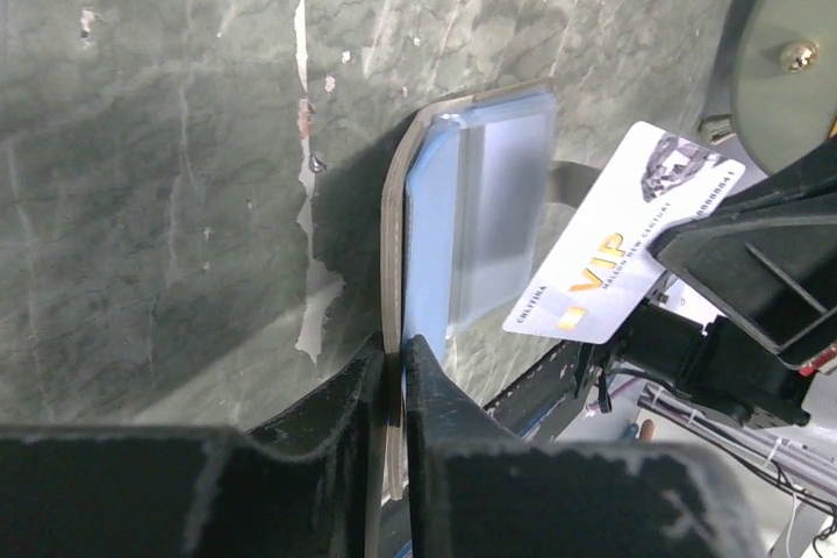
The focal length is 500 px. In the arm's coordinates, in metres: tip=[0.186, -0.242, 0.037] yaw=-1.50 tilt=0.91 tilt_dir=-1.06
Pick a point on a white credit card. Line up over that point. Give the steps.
White credit card: at (664, 183)
Where the gripper would land: (323, 299)
Gap right in the picture: about 0.088 m
Gap up in the picture: about 0.035 m
Picture right, in the arm's axes = (cos(yaw), sin(yaw)) = (cos(-1.50), sin(-1.50)) = (0.071, -0.997)
Picture up, in the arm's axes = (-sin(yaw), cos(yaw)) = (0.997, 0.071)
Move = gap right * picture right + gap up * picture up = 0.088 * (0.071, -0.997) + 0.035 * (0.997, 0.071) = (0.041, -0.085) m
Goal = tip + move = (0.186, -0.242) + (0.041, -0.085) = (0.227, -0.327) m
Length of the move = sqrt(0.041^2 + (-0.085)^2) = 0.094 m
Lined up to begin with (within 0.02 m)? 0.094 >= 0.02, so no
